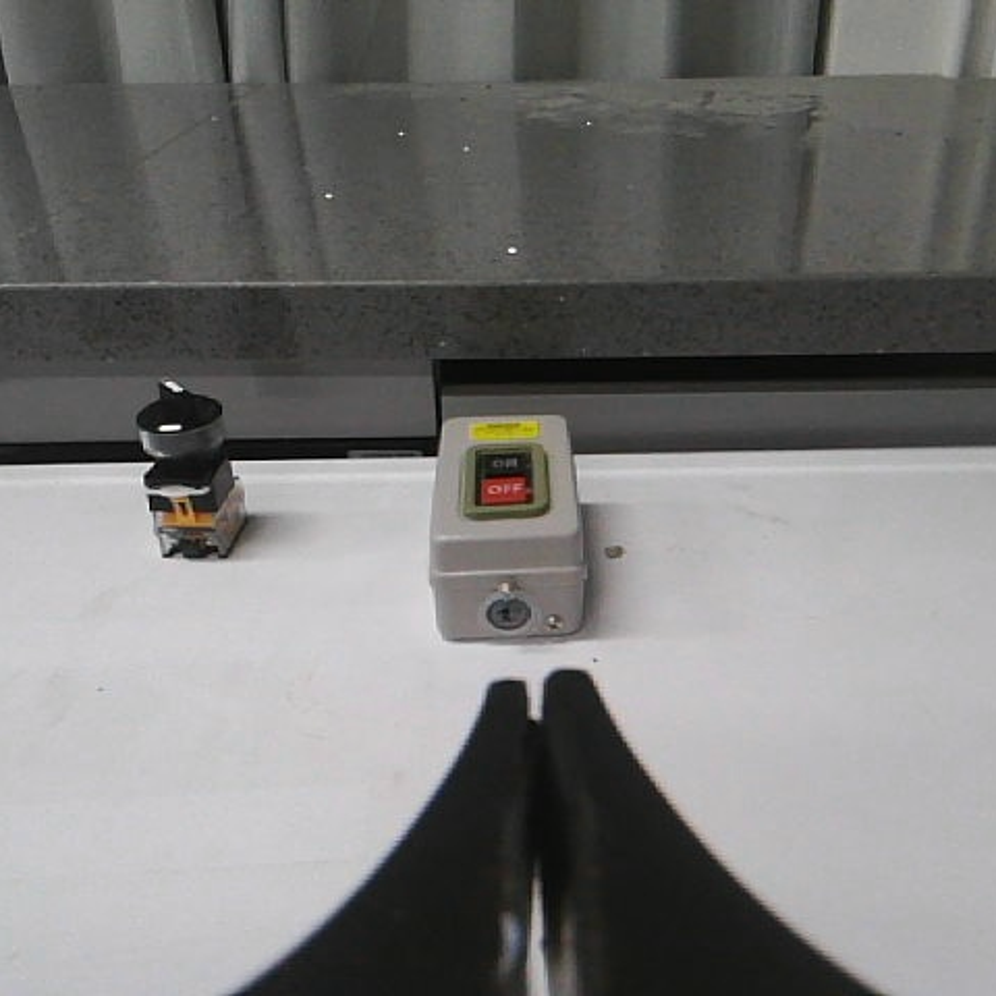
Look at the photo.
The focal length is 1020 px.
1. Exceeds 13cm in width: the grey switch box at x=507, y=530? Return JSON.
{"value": false}
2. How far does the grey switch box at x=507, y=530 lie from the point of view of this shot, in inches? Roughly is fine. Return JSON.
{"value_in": 15}
